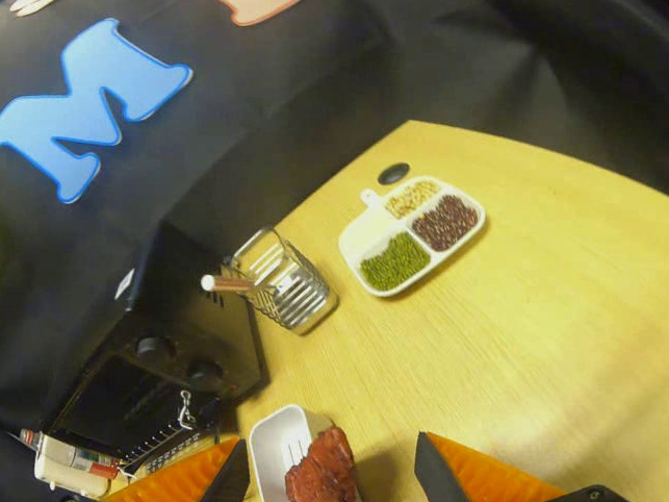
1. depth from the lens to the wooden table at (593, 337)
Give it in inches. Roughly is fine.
Roughly 7 inches
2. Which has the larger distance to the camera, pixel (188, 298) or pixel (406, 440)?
Pixel (188, 298)
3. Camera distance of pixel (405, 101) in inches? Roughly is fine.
Roughly 22 inches
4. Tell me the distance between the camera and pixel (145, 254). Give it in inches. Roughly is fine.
Roughly 13 inches
